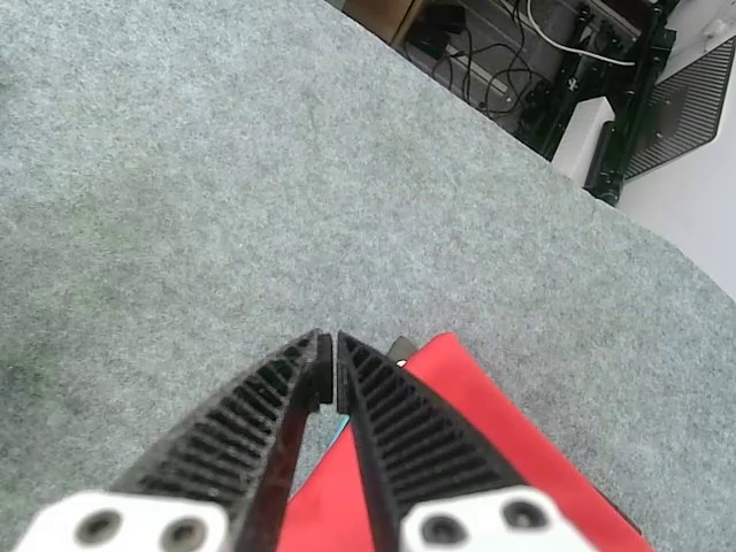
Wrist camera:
Check whether the distance from the camera to pixel (610, 344) is below 600 mm.
Answer:
Yes.
Is it pixel (382, 395) or pixel (587, 441) that's closer to the camera?
Answer:
pixel (382, 395)
So how far away from us is pixel (53, 153) in this picture (mm)? Just the number.
Answer:
293
Tell me how much more distant pixel (622, 269) is than pixel (67, 383). (in mm) Just the number.
Answer:
114
Next, the distance between pixel (587, 441) and pixel (622, 269). (in mm) Just the number.
Answer:
125
How far away does pixel (465, 190) sit from the point where this was shot (mm)? Just the number.
Answer:
359
